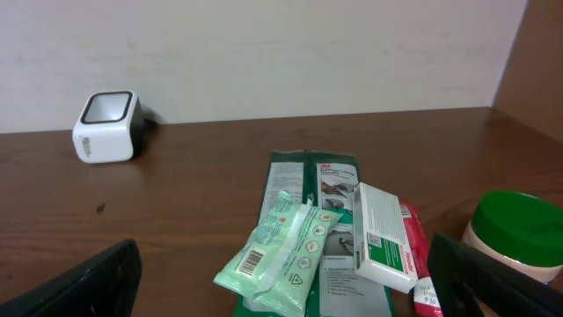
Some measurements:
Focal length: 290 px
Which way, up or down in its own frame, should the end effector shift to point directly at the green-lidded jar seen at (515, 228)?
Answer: The gripper should go down.
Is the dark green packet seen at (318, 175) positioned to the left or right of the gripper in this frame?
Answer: Right, no doubt.
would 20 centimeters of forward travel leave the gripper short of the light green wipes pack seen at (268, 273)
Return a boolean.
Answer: False
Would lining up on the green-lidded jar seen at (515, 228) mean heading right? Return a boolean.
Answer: True
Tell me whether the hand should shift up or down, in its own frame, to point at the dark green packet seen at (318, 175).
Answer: Move down.
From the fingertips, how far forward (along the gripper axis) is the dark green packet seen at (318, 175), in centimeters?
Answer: Roughly 28.9 centimeters ahead of the tips.
